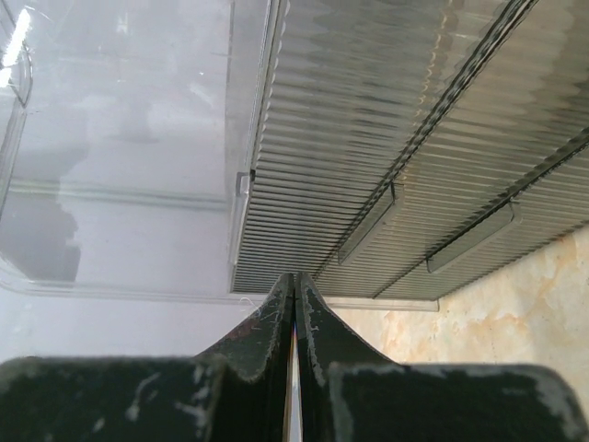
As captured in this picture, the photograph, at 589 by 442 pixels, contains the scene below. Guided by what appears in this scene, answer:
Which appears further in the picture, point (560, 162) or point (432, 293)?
point (432, 293)

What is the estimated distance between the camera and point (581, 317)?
0.586ft

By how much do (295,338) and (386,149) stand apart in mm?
70

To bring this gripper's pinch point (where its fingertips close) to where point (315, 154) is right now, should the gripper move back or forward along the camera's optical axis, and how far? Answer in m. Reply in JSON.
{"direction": "back", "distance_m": 0.019}

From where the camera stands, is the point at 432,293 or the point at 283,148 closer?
the point at 283,148

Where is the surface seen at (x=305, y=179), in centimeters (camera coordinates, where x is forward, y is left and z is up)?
(14.4, -0.4, 1.5)

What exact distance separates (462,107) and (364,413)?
10.1 centimetres

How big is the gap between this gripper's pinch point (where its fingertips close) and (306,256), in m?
0.061

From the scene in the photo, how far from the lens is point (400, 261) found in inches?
8.69

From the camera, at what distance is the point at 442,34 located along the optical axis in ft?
0.292

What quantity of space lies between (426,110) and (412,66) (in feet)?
0.056

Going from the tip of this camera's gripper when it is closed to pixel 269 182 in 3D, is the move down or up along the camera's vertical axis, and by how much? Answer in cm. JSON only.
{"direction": "up", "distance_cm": 3.5}

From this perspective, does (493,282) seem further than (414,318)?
No

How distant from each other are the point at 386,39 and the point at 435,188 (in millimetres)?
73

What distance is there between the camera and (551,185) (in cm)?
14.4

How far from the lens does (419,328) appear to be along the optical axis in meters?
0.330

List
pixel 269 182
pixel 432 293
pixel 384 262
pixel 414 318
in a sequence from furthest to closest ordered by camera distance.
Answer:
pixel 414 318
pixel 432 293
pixel 384 262
pixel 269 182

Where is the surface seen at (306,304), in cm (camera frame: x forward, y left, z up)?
(10.5, -0.3, -2.2)

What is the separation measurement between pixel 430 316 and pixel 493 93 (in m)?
0.242

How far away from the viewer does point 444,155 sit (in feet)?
0.427

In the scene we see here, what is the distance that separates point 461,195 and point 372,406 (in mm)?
139

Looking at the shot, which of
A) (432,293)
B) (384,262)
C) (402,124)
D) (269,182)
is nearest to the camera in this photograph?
(402,124)

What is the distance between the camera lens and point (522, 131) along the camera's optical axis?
11.8 cm

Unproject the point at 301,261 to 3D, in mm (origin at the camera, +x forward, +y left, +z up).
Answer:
(217, -4, -22)

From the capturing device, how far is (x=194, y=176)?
0.315 metres

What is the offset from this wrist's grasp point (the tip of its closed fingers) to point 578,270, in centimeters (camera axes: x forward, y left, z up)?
(3.4, -13.4, -0.2)

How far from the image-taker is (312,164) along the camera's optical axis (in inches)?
5.36
